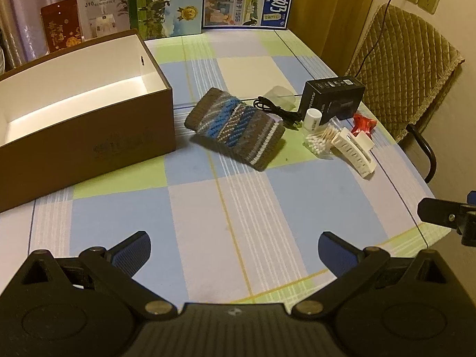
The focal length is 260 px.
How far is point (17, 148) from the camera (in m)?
0.233
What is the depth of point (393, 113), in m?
0.835
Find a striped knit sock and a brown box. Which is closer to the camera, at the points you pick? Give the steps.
Striped knit sock: at (220, 117), depth: about 37.7 cm
Brown box: at (75, 138), depth: about 27.8 cm
Compare the depths: 27.8 < 37.7
Answer: brown box
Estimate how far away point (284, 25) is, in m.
0.727
